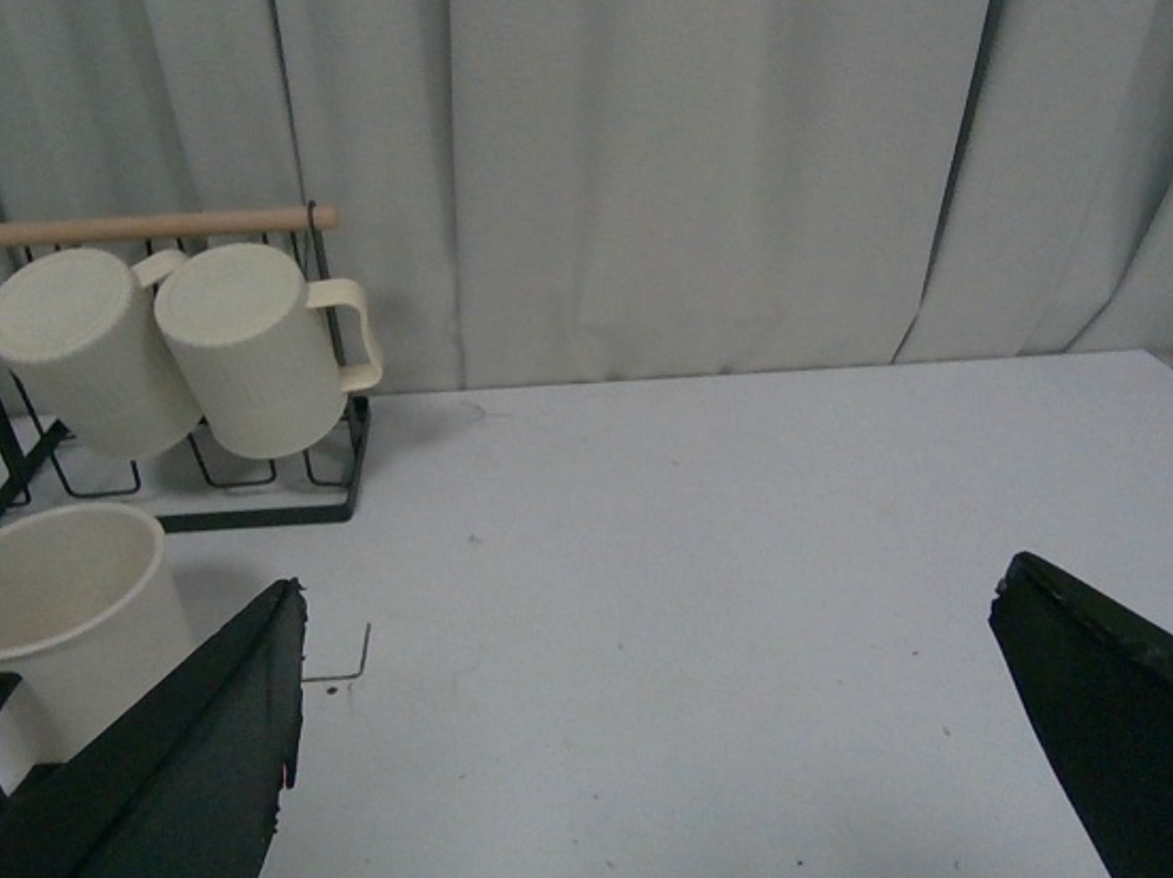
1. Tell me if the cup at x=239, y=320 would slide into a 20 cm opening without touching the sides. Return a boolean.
true
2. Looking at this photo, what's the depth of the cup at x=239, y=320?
16.6 in
